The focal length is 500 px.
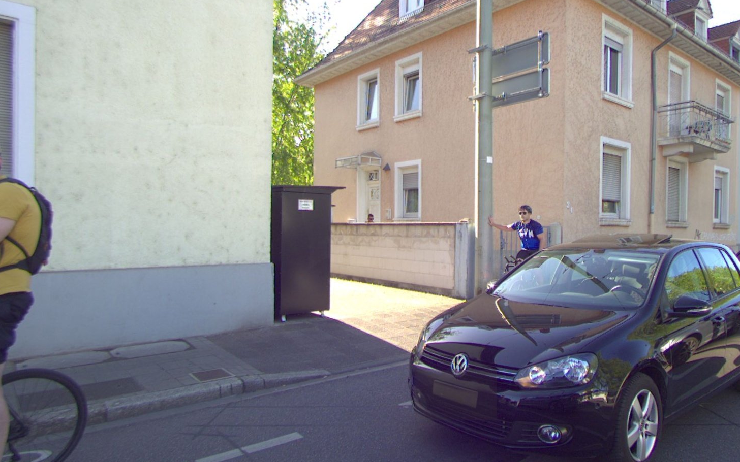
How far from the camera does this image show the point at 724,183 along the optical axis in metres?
18.9

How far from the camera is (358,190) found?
18.7 m

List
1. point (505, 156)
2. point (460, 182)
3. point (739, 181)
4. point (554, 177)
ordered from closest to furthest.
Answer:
point (554, 177) < point (505, 156) < point (460, 182) < point (739, 181)

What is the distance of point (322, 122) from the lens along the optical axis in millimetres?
20637

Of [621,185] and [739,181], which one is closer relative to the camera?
[621,185]

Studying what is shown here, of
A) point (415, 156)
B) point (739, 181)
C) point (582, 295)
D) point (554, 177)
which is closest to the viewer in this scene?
point (582, 295)

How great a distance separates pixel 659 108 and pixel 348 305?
467 inches

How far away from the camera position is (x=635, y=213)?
14.0 meters

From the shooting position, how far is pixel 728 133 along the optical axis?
59.8 ft

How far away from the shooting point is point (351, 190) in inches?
748

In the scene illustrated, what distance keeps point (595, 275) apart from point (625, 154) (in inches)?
408

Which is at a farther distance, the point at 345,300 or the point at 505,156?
the point at 505,156

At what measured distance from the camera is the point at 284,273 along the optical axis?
24.6 ft

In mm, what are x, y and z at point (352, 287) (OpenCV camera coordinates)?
(-375, 1200, 11270)

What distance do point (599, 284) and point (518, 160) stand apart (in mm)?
8289

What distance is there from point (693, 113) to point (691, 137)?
2.54 metres

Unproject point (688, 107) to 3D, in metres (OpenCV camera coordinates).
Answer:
(10.69, -3.98, 16.39)

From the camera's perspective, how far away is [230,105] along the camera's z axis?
695 cm

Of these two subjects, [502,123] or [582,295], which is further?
[502,123]

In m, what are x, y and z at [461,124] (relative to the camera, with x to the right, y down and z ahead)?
(2.65, -2.97, 14.51)

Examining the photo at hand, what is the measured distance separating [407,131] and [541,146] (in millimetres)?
5199

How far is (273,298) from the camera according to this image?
7261 millimetres

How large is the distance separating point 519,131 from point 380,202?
6.08 m
